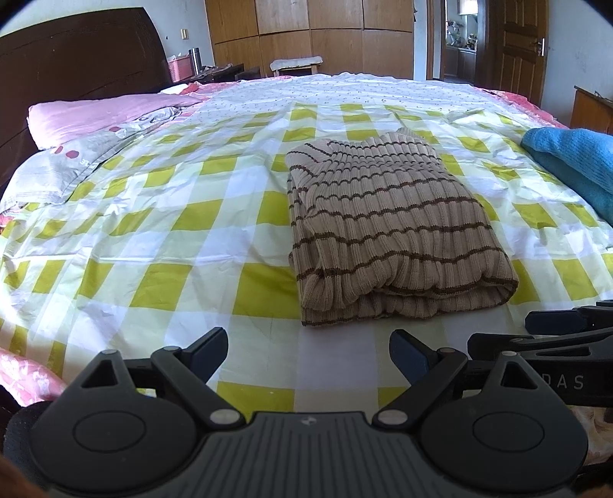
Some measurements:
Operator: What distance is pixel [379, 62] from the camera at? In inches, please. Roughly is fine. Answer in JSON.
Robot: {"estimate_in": 72}
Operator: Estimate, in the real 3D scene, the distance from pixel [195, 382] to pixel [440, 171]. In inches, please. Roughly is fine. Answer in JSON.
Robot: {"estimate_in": 11}
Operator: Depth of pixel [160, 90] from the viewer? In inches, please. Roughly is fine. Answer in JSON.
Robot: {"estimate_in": 46}
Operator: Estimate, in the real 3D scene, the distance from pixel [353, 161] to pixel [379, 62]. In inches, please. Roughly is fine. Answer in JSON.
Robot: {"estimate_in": 87}
